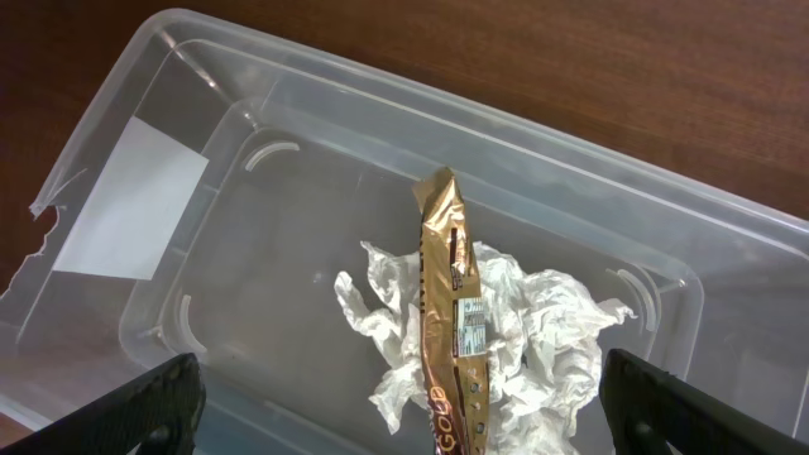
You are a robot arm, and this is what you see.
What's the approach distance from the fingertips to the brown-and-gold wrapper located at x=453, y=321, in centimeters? 9.7cm
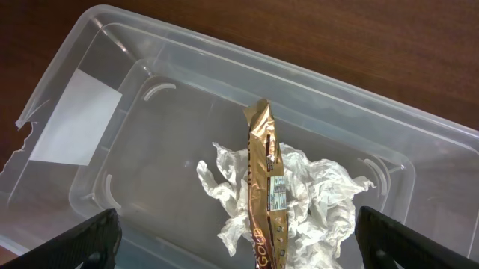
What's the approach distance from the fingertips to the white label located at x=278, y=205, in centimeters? 9.4cm
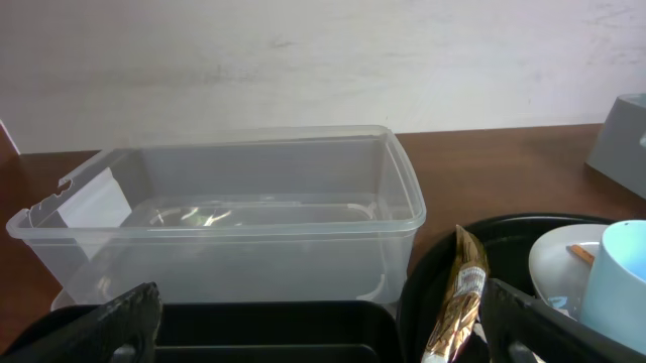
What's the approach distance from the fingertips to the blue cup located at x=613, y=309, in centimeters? 8.9cm
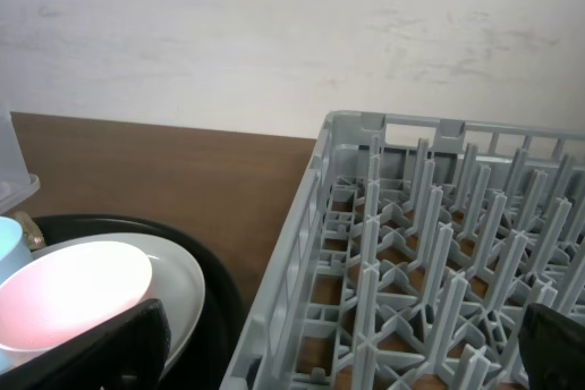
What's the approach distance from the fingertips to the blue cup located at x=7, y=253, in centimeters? 11.0cm
